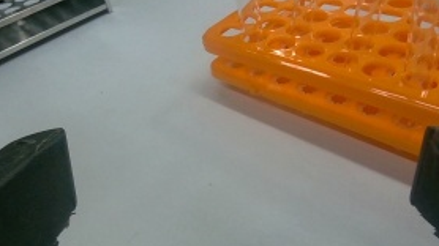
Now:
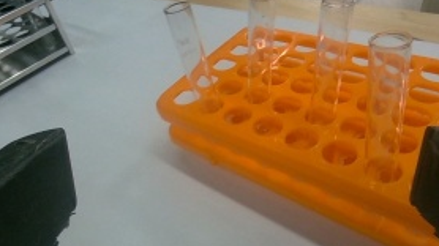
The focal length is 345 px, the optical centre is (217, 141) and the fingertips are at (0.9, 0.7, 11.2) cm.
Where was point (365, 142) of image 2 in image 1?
[404, 61]
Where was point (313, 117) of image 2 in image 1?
[353, 45]
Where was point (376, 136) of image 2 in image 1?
[414, 57]
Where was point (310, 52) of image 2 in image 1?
out of view
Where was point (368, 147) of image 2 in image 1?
[406, 65]
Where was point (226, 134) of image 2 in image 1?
[271, 58]
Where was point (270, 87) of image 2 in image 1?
[312, 24]
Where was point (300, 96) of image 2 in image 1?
[341, 30]
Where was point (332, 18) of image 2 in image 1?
out of view
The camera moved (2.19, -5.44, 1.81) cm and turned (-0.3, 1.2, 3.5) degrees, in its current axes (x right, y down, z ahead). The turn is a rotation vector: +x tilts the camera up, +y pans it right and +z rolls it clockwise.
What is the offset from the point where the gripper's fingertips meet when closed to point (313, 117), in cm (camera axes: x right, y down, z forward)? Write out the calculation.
Match in image 1: (353, 45)
Lens distortion: small
With the camera's turn undone = (353, 45) rotated by (0.3, -1.2, -3.5) degrees = (339, 36)
Parallax in y = 36 − 117 = -81 px
Pixels from centre = 36 − 141 = -105 px
Depth = (focal length × move down − pixels from centre × move ahead) ÷ parallax = (345 × (-5.44) − (-105) × 1.81) ÷ (-81) = (-1876.8 − (-190.05)) ÷ (-81) = -1686.75 ÷ (-81) = 20.8 cm
Right of the camera = (x − centre x) × depth ÷ focal length = (313 − 217) × 20.8 ÷ 345 = 5.8 cm
Down from the camera = (y − centre y) × depth ÷ focal length = (117 − 141) × 20.8 ÷ 345 = -1.4 cm
From the fingertips = (right, down, depth) − fingertips = (5.8, -1.4, 20.8) − (0.9, 0.7, 11.2) = (4.9, -2.1, 9.6) cm
Would closing now pinch that exact spot? no
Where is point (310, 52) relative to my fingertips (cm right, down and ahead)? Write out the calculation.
Match in image 1: out of view, so can't triangulate
Depth by eye ≈ 25.5 cm
Right of the camera = (x − centre x) × depth ÷ focal length = (310 − 217) × 25.5 ÷ 345 = 6.9 cm
Down from the camera = (y − centre y) × depth ÷ focal length = (52 − 141) × 25.5 ÷ 345 = -6.6 cm
From the fingertips = (right, down, depth) − fingertips = (6.9, -6.6, 25.5) − (0.9, 0.7, 11.2) = (6.0, -7.3, 14.3) cm
Would closing now pinch that exact spot? no
